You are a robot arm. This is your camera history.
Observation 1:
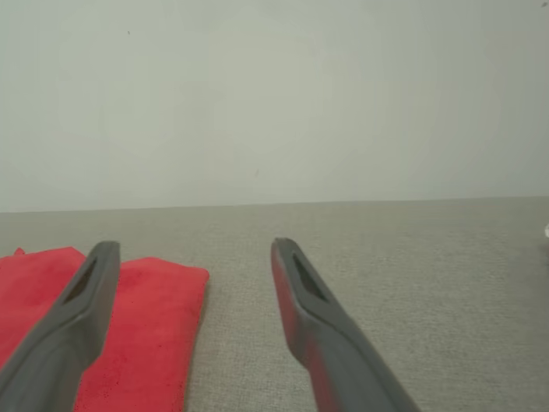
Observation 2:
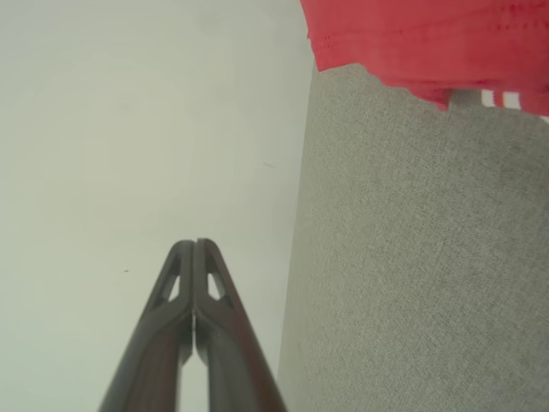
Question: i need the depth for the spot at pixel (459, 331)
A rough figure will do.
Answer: 183 mm

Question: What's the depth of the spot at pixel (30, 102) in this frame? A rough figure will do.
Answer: 477 mm

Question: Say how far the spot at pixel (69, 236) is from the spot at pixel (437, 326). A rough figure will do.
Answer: 538 mm

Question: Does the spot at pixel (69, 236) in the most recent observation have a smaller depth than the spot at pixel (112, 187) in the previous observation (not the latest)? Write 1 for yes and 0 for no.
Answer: 1

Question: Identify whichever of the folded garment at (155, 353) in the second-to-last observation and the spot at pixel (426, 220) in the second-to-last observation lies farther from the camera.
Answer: the spot at pixel (426, 220) in the second-to-last observation

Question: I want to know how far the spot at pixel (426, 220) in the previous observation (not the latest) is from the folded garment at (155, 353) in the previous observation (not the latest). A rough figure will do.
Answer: 317 mm

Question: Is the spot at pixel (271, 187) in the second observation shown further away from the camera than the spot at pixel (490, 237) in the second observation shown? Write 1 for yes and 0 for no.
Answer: 1

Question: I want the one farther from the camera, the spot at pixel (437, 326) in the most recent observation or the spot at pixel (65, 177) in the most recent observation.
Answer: the spot at pixel (65, 177) in the most recent observation

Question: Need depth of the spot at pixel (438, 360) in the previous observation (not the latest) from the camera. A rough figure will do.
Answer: 248 mm

